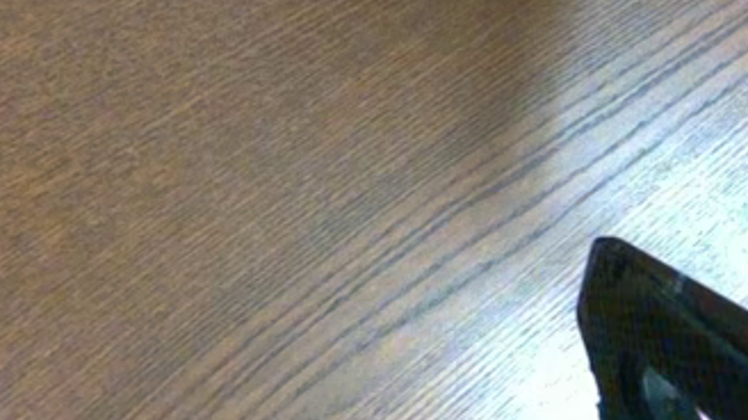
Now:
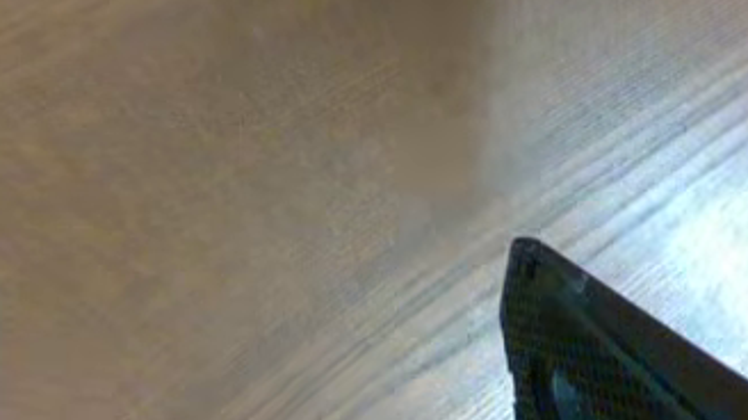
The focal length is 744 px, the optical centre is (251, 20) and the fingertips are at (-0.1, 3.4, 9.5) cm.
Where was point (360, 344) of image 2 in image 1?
[331, 296]
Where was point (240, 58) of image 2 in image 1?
out of view
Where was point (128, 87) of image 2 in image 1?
[70, 14]
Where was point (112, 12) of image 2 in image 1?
out of view
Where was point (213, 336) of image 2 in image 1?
[168, 288]
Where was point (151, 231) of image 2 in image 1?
[98, 174]
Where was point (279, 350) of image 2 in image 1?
[242, 303]
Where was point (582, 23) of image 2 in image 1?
out of view
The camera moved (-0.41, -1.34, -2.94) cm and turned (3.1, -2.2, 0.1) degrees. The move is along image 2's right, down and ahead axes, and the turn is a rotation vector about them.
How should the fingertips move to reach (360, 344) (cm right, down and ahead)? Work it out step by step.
Match in image 1: (331, 296)
Lens distortion: small
Without the rotation = (331, 296) rotated by (-3.1, 2.2, -0.1) degrees = (363, 344)
Shift in x = 363 − 360 = 3 px, too small to triangulate
Depth ≈ 26.0 cm
Right of the camera = (x − centre x) × depth / focal length = (360 − 251) × 26.0 / 744 = 3.8 cm
Down from the camera = (y − centre y) × depth / focal length = (344 − 20) × 26.0 / 744 = 11.3 cm
Offset = (right, down, depth) − fingertips = (3.8, 11.3, 26.0) − (-0.1, 3.4, 9.5) = (3.9, 7.9, 16.5) cm
Is that point where the fingertips would close? no
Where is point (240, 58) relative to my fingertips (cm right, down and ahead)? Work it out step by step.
Match in image 1: out of view, so can't triangulate
Depth ≈ 27.5 cm
Right of the camera = (x − centre x) × depth / focal length = (240 − 251) × 27.5 / 744 = -0.4 cm
Down from the camera = (y − centre y) × depth / focal length = (58 − 20) × 27.5 / 744 = 1.4 cm
Offset = (right, down, depth) − fingertips = (-0.4, 1.4, 27.5) − (-0.1, 3.4, 9.5) = (-0.3, -2.0, 18.0) cm
Is that point where the fingertips would close? no
